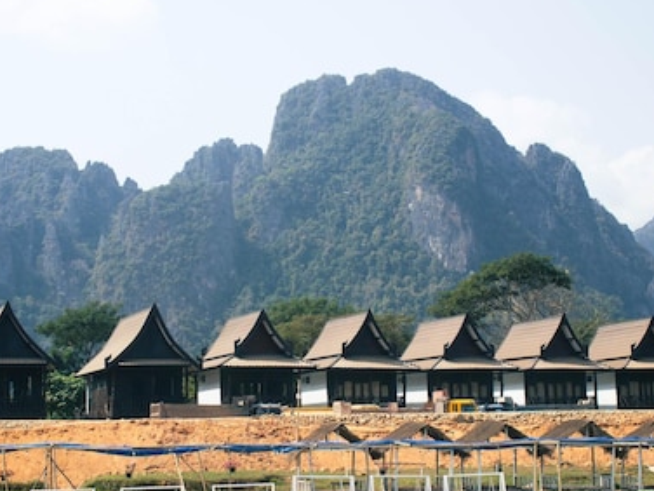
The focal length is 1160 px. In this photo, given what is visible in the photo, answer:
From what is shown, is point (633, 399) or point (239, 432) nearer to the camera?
point (239, 432)

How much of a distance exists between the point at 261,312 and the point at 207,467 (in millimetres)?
11836

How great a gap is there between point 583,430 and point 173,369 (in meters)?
22.5

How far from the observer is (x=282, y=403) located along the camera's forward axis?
60210mm

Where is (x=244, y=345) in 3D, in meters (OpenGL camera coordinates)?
(-4.25, -5.15, -59.17)

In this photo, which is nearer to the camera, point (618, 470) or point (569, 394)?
point (618, 470)

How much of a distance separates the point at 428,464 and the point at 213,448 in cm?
1348

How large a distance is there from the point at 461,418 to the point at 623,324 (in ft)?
57.7

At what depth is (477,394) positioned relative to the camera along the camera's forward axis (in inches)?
2502

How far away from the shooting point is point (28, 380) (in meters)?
54.6

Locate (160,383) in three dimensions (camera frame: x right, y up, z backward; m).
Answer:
(-8.25, -6.88, -56.97)

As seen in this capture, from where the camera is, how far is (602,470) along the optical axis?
162ft

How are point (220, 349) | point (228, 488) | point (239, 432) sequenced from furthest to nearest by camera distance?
point (220, 349), point (239, 432), point (228, 488)

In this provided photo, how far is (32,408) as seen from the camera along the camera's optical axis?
54441 mm

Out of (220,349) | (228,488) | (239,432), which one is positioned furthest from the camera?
(220,349)

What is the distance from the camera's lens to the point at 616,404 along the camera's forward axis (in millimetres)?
63400

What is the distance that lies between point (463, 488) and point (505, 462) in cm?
827

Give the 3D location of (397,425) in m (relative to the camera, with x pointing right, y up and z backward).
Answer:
(3.20, -8.18, -52.40)

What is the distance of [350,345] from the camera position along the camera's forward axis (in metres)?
61.0

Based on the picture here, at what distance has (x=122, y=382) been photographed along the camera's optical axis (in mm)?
56553

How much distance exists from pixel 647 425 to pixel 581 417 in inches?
450

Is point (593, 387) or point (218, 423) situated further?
point (593, 387)

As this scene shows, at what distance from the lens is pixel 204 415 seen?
53847mm
